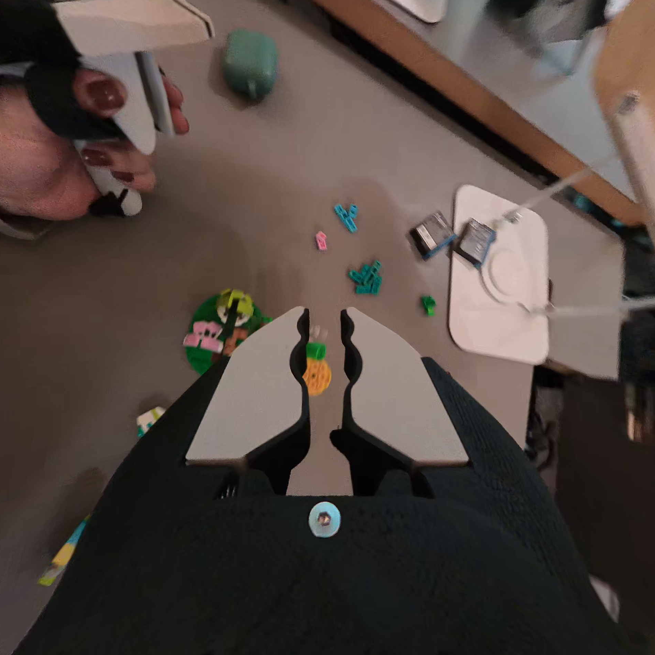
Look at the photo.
If I'm looking through this camera, how far away is the surface at <518, 198>, in cm? Just the number. 40.7
Distance of the surface at <143, 81> from the lens, in cm? Just the number. 15.5
please estimate depth for the surface at <583, 379>
I need it in cm. Just the number. 40.4
